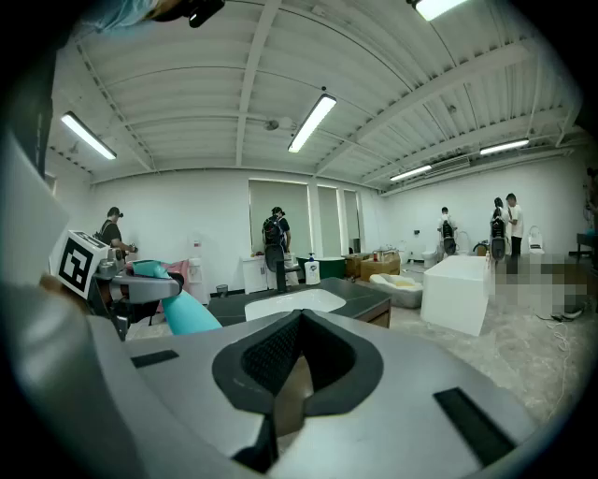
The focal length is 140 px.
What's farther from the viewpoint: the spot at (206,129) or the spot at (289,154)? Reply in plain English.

The spot at (289,154), by depth.

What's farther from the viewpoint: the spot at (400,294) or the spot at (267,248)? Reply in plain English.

The spot at (267,248), by depth.

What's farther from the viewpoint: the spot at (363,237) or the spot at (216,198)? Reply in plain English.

The spot at (363,237), by depth.

